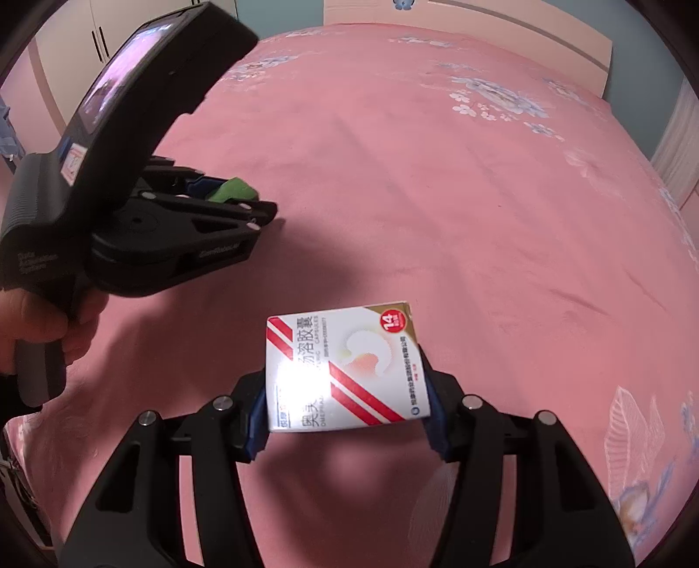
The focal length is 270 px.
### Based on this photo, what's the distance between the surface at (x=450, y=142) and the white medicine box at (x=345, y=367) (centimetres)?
27.0 cm

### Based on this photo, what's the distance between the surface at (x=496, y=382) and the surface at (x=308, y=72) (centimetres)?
57.9 cm

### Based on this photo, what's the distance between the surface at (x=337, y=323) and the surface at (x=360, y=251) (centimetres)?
9.2 cm

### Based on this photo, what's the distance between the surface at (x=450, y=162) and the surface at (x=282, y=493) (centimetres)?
28.9 cm

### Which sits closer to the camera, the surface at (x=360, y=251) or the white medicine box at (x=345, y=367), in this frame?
The white medicine box at (x=345, y=367)

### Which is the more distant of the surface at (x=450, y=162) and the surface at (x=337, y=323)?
The surface at (x=450, y=162)

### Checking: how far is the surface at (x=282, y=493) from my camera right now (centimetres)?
10.5 cm

